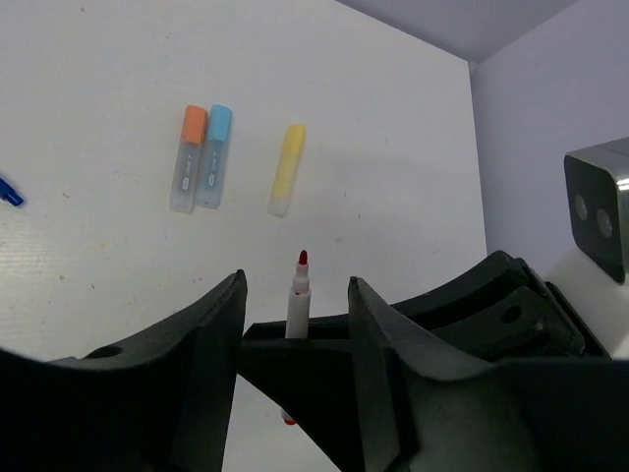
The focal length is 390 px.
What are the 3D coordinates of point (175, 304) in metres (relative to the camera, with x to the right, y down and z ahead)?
(-0.139, 0.066, 0.387)

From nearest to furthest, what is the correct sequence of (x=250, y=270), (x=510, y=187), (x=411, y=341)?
(x=411, y=341) → (x=250, y=270) → (x=510, y=187)

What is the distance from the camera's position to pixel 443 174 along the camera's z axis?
62.1 centimetres

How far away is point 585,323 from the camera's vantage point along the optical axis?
0.133 m

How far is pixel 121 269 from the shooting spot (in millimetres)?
367

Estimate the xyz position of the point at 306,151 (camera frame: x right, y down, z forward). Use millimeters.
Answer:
(-9, -111, 494)

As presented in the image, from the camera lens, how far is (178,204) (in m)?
0.397

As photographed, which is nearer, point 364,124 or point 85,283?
point 85,283

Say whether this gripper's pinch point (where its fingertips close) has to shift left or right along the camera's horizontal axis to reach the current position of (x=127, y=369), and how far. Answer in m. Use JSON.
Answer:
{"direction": "left", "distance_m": 0.022}

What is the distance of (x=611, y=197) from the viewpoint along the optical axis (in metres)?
0.119

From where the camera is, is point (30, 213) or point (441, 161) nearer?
point (30, 213)

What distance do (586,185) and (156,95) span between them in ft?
1.327

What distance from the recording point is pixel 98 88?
38.2 cm

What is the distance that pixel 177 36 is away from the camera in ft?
1.414

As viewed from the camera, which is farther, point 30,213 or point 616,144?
point 30,213

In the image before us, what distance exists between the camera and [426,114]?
623mm

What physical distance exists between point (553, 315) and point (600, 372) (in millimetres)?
102

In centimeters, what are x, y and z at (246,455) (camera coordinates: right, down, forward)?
(-7.0, 22.7, 39.9)

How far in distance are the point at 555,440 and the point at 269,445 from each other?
441 mm

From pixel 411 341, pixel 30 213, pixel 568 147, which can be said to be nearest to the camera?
pixel 411 341

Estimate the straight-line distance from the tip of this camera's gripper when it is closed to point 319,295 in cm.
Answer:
32.7

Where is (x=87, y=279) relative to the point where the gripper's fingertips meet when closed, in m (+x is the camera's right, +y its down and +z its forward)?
(-0.202, 0.020, 0.202)

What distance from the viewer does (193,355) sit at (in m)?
0.084

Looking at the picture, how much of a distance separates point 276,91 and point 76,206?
267mm

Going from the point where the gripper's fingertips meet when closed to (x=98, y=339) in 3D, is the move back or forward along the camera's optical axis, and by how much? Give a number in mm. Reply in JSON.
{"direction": "forward", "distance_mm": 200}

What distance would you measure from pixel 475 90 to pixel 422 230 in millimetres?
346

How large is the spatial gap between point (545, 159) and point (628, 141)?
55.4cm
